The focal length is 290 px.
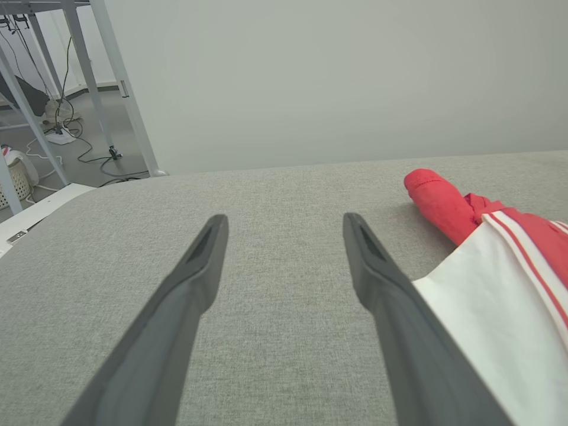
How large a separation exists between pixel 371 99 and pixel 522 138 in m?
0.319

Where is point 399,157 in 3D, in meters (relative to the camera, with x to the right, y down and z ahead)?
(0.240, -0.117, 0.603)

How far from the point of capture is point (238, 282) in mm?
227

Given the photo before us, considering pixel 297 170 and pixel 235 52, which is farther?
pixel 235 52

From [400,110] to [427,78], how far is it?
0.068 m

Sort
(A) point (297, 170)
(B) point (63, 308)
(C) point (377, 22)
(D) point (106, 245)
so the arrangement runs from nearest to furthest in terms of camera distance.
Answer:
(B) point (63, 308)
(D) point (106, 245)
(A) point (297, 170)
(C) point (377, 22)

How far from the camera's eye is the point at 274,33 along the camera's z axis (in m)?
0.479

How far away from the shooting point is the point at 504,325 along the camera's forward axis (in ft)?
0.614

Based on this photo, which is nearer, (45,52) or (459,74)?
(459,74)

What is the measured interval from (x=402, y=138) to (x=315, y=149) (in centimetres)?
17.4

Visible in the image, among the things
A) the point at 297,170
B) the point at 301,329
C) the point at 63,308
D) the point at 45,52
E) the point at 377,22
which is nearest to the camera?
the point at 301,329

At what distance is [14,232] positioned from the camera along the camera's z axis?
0.594 meters

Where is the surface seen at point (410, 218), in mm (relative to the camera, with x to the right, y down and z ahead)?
(119, 5, 277)

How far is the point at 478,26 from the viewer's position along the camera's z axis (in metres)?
0.459

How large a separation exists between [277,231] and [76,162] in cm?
138.2

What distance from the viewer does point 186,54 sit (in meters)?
0.503

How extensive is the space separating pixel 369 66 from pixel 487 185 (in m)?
0.303

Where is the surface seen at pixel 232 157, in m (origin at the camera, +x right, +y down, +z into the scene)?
(-0.114, -0.122, 0.624)

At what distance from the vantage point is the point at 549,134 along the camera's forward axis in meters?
0.562

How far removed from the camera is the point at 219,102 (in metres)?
0.553

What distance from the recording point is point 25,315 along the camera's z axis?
0.710ft

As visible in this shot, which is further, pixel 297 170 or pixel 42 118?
pixel 42 118

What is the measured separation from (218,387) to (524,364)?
17.9 cm
